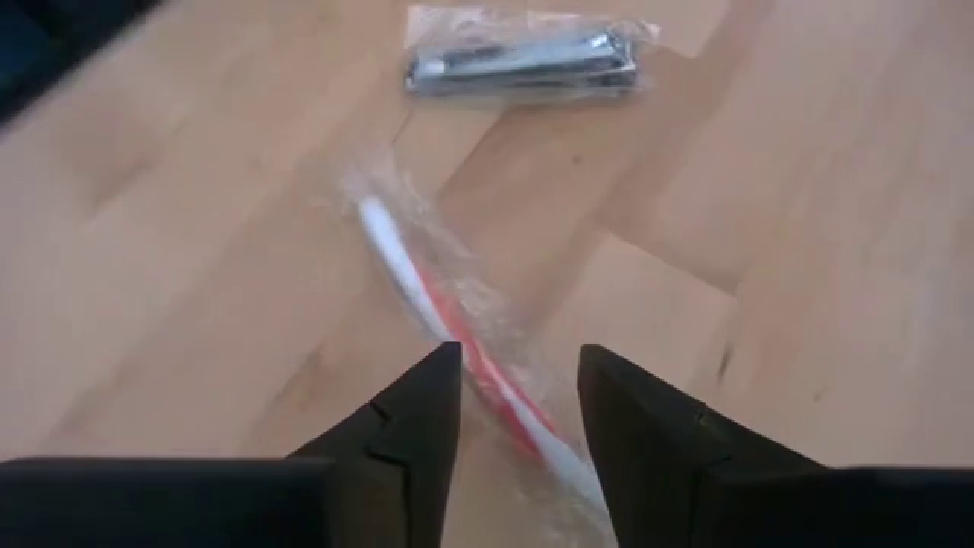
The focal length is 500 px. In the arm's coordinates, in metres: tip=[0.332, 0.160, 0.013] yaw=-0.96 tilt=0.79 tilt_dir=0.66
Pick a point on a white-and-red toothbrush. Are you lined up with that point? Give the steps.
White-and-red toothbrush: pixel (451, 326)
Where the gripper would land if lowered straight down: (527, 386)
Gap right in the image: about -0.022 m
Gap up in the image: about 0.016 m
Image right, in the arm's axes = (cos(yaw), sin(yaw)) = (cos(-0.96), sin(-0.96)) = (0.574, -0.819)
Image up, in the arm's axes = (-sin(yaw), cos(yaw)) = (0.819, 0.574)
Move = gap right * image right + gap up * image up = -0.022 * (0.574, -0.819) + 0.016 * (0.819, 0.574) = (0.000, 0.027) m
New position = tip + move = (0.332, 0.160) + (0.000, 0.027) = (0.332, 0.187) m
Length of the move = sqrt(0.000^2 + 0.027^2) = 0.027 m
Lined up (within 0.02 m)? 0.027 >= 0.02, so no
